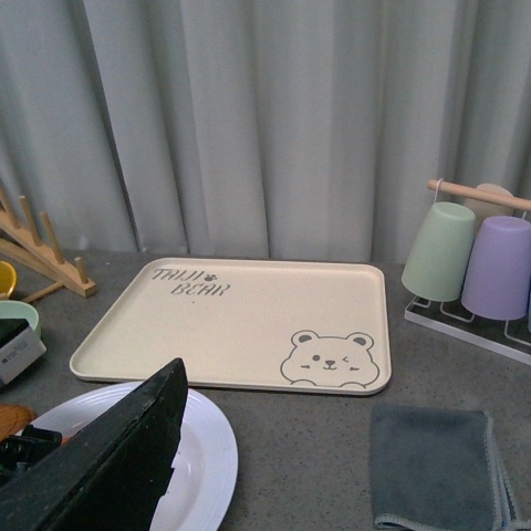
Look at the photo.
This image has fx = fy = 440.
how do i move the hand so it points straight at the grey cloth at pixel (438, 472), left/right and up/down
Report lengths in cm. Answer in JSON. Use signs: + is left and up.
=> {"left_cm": -9.4, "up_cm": -28.5}
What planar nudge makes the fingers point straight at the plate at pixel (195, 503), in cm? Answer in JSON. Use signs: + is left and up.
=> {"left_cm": 11.4, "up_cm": -27.3}
